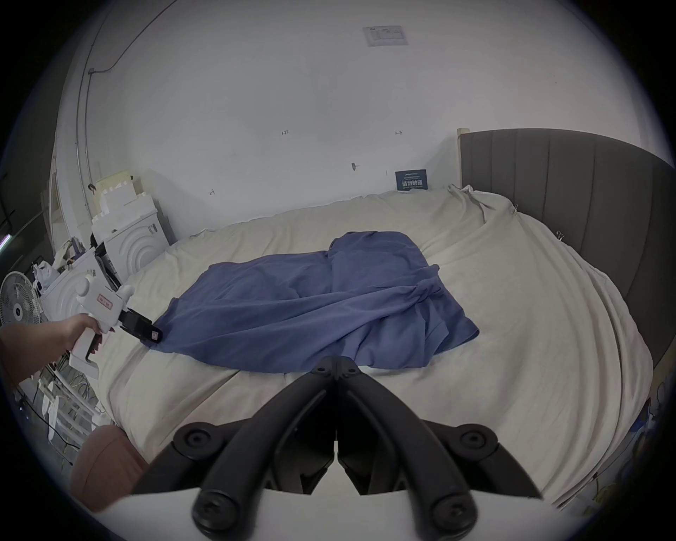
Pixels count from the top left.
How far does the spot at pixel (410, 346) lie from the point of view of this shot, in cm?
22.1 centimetres
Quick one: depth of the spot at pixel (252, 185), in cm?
110.8 centimetres
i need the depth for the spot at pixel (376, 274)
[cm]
35.6 centimetres
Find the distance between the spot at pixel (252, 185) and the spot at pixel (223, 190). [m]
0.237 metres
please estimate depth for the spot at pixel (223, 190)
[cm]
113.7 centimetres
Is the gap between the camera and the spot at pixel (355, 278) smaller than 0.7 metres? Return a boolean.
True
